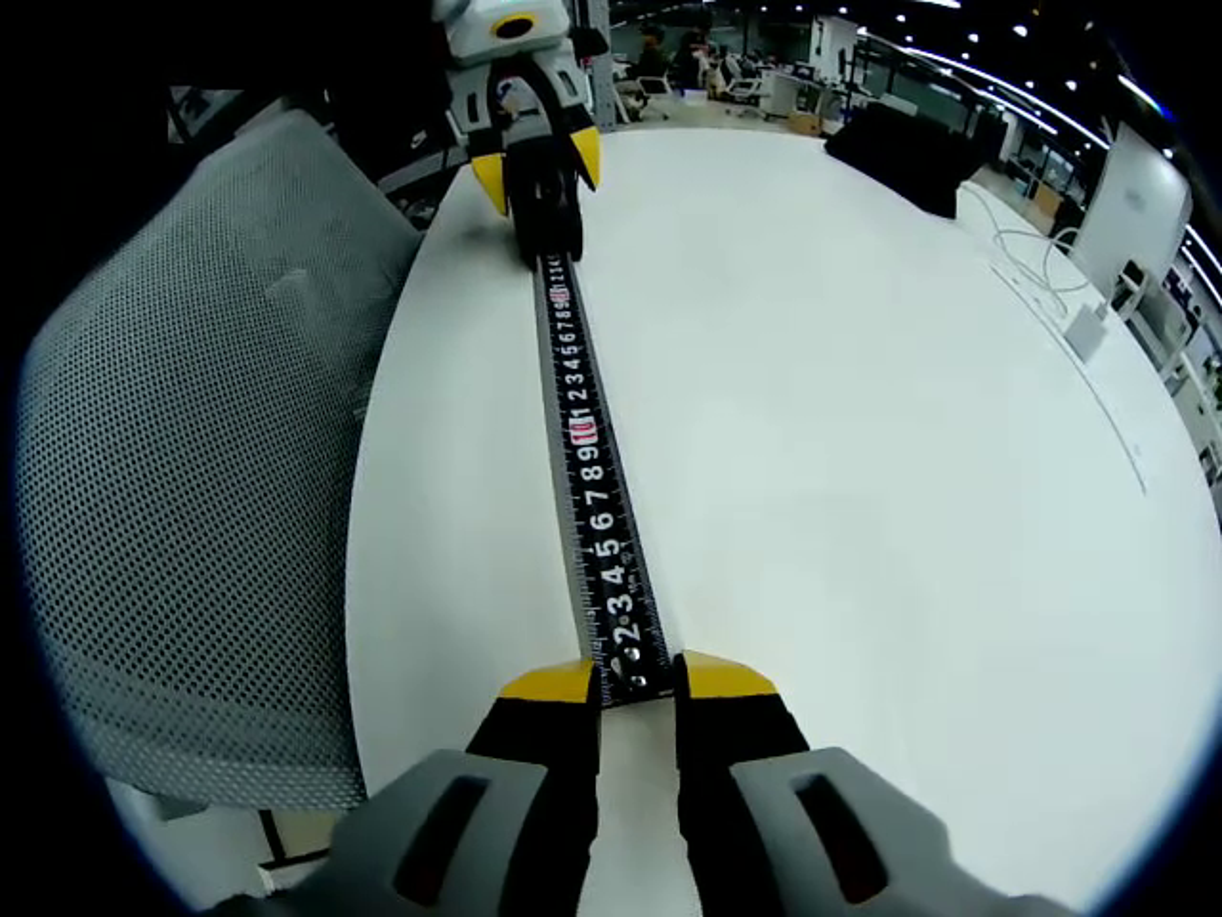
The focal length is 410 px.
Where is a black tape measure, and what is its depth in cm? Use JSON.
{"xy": [604, 558], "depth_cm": 13.5}
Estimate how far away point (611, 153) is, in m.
0.394
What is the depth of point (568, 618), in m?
0.138
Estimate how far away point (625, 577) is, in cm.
13.1
